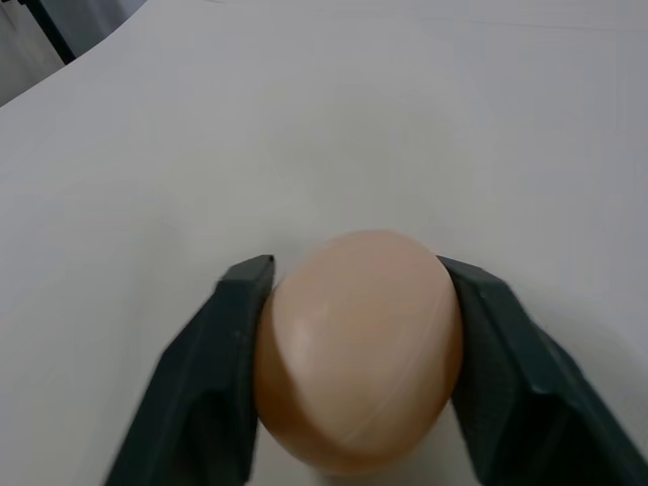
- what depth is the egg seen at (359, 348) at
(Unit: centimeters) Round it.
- 7 cm
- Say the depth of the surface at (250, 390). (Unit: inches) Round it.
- 3 in
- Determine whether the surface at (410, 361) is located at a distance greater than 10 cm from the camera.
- no
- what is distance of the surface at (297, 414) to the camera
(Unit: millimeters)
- 66 mm
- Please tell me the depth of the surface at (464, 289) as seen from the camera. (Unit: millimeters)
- 77 mm
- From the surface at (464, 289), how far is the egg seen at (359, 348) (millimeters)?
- 26 mm
